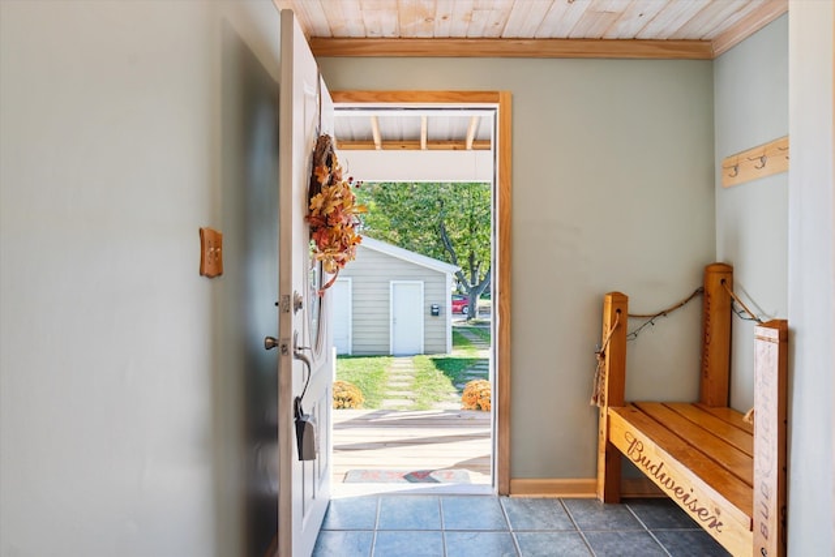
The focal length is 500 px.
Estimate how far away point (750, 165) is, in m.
2.238
